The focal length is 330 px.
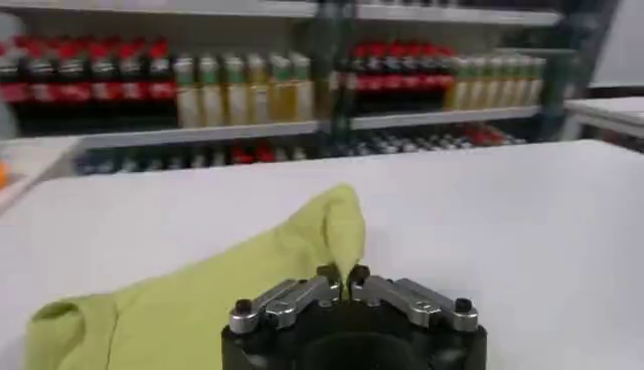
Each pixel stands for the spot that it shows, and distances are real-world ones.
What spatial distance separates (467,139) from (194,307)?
1399 mm

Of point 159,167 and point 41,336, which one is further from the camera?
point 159,167

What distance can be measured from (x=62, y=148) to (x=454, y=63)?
1.26 m

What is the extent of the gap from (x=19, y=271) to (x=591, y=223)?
0.71 meters

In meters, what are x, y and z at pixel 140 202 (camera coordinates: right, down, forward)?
(-0.265, 0.019, 0.480)

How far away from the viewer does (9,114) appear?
2.934 feet

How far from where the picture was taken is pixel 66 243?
0.39 metres

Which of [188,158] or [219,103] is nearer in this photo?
[219,103]

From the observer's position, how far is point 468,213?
0.48 meters

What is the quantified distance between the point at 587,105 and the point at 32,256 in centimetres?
159.6

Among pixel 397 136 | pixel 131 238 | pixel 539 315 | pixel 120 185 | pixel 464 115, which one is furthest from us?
pixel 397 136

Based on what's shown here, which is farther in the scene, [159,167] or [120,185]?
[159,167]

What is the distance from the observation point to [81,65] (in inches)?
35.09

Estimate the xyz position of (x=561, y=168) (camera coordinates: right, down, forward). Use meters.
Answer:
(0.475, -0.042, 0.655)

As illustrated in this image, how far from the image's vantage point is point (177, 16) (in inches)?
45.18

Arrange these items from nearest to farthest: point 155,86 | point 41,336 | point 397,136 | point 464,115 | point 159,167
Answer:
point 41,336 → point 155,86 → point 159,167 → point 464,115 → point 397,136

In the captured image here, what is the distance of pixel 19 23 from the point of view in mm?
1061

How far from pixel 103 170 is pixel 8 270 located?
32.65 inches

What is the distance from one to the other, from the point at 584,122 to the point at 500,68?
14.36 inches

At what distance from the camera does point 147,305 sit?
12.15 inches

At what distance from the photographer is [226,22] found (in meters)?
1.20

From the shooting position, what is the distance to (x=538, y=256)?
0.40 metres

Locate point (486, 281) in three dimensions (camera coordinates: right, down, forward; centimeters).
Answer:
(17.6, 9.8, 35.5)
